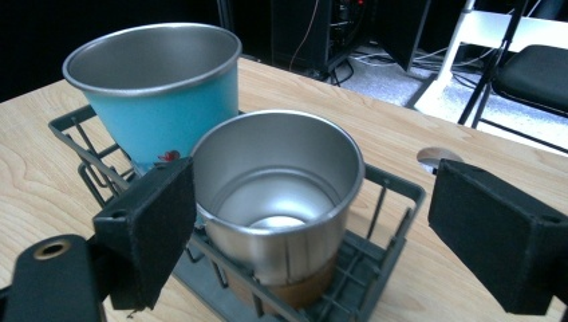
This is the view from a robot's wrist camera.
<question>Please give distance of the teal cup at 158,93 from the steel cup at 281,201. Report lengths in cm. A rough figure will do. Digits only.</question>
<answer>10</answer>
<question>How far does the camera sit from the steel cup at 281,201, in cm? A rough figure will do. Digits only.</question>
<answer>19</answer>
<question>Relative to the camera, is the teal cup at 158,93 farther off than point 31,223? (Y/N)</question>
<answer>N</answer>
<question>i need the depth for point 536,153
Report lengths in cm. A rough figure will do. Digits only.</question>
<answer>32</answer>
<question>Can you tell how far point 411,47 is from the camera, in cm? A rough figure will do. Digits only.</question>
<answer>145</answer>
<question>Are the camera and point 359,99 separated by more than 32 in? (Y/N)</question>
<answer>N</answer>
